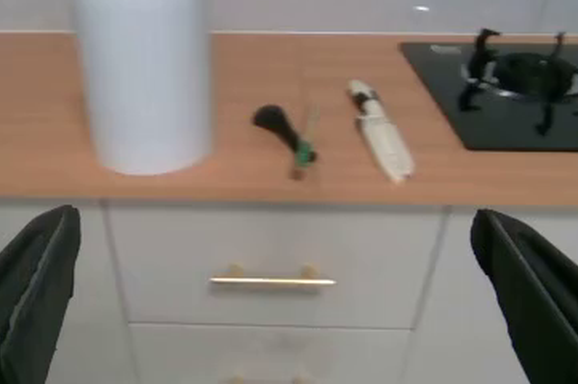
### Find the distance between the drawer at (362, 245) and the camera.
Around 59.6 centimeters.

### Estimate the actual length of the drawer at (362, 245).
Around 36.1 centimeters.

